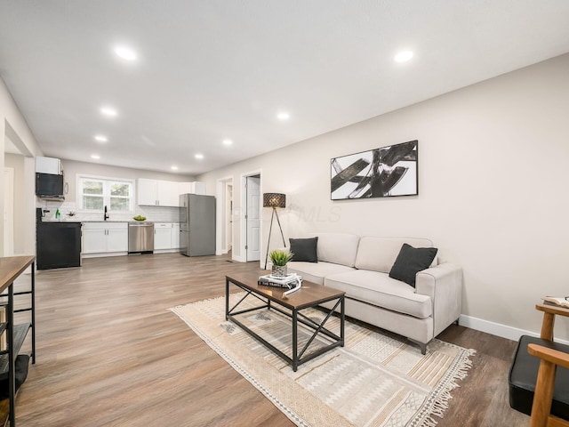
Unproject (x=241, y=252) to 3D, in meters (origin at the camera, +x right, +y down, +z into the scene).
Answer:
(-1.05, 0.94, 6.09)

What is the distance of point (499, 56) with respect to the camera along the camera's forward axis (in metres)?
2.12

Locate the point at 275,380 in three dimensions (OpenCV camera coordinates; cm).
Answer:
(-6, 111, 167)

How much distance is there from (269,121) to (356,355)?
3044 millimetres

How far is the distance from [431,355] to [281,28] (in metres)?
2.78

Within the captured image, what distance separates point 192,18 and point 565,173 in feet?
10.3

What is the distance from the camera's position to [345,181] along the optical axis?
145 inches

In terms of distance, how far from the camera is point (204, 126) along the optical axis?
3848mm

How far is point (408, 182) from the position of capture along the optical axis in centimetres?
298

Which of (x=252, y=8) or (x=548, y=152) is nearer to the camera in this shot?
(x=252, y=8)

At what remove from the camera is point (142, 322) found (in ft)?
8.36

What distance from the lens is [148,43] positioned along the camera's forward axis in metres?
1.99

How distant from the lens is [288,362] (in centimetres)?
181

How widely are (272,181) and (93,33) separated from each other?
3528mm

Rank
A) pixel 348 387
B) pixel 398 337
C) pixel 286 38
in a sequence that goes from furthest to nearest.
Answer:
pixel 398 337 → pixel 286 38 → pixel 348 387

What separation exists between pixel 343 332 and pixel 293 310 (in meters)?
0.62

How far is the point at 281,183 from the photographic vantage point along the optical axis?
16.1 feet

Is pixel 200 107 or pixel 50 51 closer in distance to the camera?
pixel 50 51

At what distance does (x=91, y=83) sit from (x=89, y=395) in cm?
282

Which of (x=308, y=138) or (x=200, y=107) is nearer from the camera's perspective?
(x=200, y=107)

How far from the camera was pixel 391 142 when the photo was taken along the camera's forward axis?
3193mm

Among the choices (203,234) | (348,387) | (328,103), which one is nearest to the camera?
(348,387)

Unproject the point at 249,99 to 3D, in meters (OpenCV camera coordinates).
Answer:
(-0.41, -1.35, 2.94)
